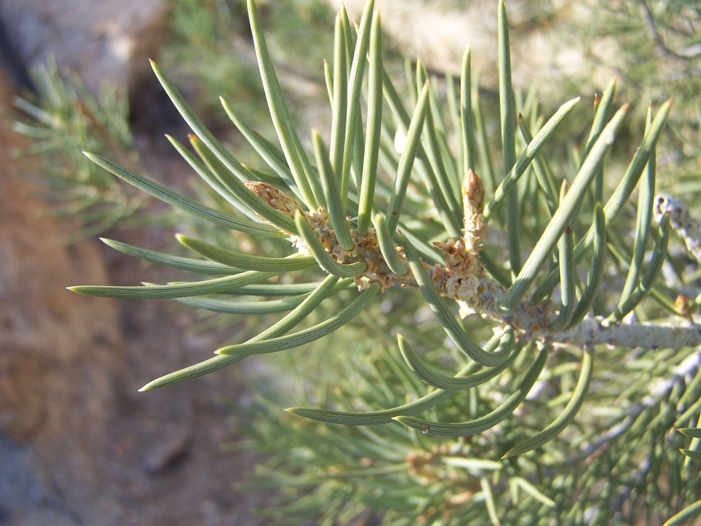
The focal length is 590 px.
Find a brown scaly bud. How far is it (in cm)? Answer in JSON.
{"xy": [473, 210], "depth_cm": 9.9}
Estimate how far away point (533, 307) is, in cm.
10.6
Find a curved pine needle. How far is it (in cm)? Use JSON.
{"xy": [372, 128], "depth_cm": 8.5}
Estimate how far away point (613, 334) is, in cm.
11.0
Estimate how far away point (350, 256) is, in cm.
9.5
